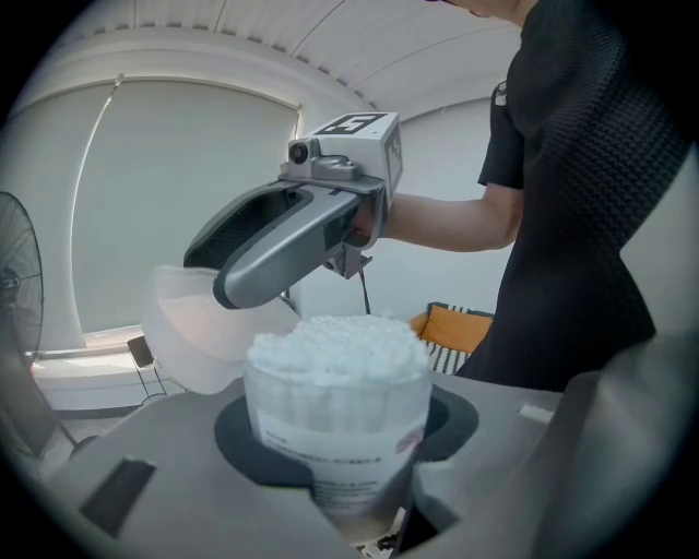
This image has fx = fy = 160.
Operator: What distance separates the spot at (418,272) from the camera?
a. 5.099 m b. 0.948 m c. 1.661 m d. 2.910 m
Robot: c
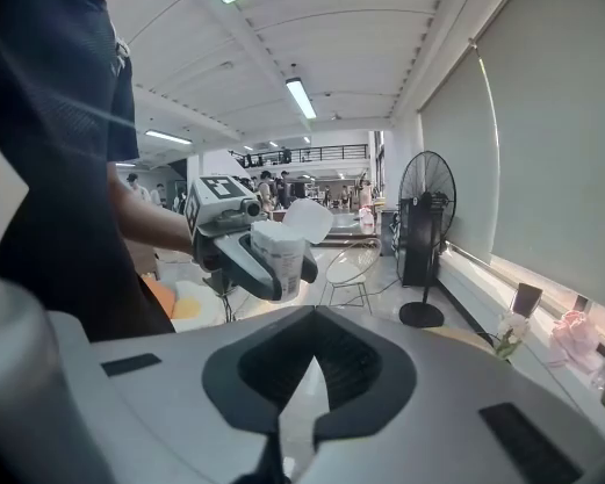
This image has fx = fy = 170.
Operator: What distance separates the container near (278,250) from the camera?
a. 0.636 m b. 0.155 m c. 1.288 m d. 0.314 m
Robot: b
